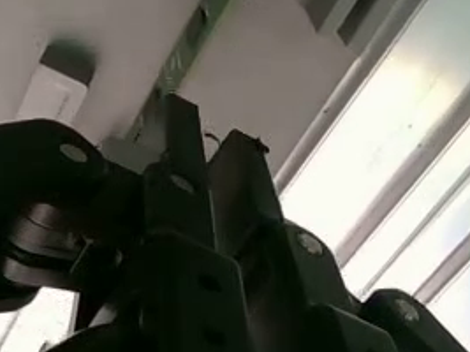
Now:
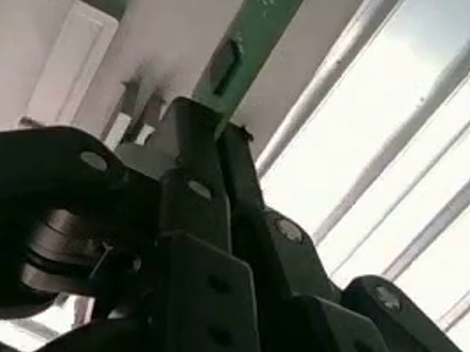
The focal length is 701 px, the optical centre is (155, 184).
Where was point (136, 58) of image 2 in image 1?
[106, 125]
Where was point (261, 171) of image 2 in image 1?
hidden
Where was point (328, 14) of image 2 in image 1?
[314, 64]
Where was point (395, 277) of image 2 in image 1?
hidden
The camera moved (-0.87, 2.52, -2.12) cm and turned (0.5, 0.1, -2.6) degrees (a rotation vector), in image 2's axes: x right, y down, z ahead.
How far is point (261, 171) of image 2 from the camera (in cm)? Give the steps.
Match in image 1: hidden, so can't triangulate
Estimated depth ≈ 28.9 cm
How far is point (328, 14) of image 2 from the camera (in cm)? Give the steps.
Match in image 1: (314, 64)
Lens distortion: small
Without the rotation = (314, 64) rotated by (-0.5, -0.1, 2.6) degrees = (318, 78)
Parallax in y = 78 - 14 = 64 px
Pixels from centre = 78 - 184 = -106 px
Depth = (focal length × move down - pixels from centre × move ahead) / parallax = (701 × 2.52 - (-106) × (-2.12)) / 64 = (1766.52 - 224.72) / 64 = 1541.8 / 64 = 24.1 cm
